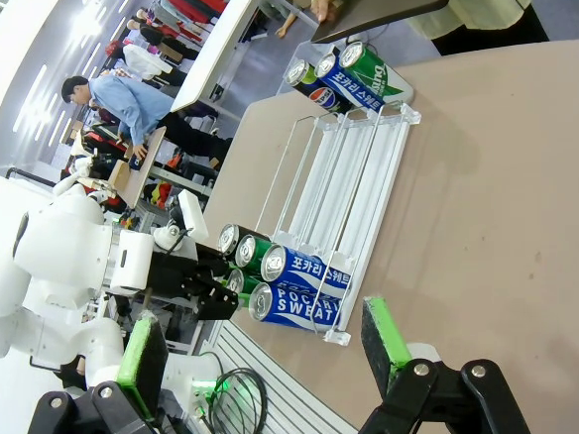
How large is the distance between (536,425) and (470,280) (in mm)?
193

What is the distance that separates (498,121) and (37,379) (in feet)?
9.736

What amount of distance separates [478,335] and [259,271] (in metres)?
0.322

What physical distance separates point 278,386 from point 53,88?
4.611 meters

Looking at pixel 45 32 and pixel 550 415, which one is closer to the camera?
pixel 550 415

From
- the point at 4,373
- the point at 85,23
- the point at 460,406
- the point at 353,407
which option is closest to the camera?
the point at 460,406

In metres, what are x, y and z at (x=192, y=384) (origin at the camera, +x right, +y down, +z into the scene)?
(-0.274, 0.478, 0.928)

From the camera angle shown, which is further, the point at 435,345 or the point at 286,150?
the point at 286,150

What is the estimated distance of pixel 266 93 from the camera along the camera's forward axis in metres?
3.315

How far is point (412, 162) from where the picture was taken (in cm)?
52.5

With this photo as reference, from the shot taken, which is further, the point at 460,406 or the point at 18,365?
the point at 18,365

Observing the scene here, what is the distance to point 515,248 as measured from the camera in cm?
35.9

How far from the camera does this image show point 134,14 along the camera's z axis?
4.050 m

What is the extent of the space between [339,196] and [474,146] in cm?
25.2

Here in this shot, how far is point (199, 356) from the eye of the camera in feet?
3.384

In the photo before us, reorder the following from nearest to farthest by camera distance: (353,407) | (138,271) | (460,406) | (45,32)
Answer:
(460,406) → (138,271) → (353,407) → (45,32)

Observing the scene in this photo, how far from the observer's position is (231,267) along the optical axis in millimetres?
565

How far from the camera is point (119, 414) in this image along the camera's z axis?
0.252 ft

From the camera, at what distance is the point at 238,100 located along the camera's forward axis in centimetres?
385.6

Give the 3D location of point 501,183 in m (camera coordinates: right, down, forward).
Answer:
(0.264, -0.041, 0.397)

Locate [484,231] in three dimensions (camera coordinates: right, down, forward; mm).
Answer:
(238, 18, 399)

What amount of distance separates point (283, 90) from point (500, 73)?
276.2cm

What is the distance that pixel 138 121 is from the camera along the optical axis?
227.0 centimetres
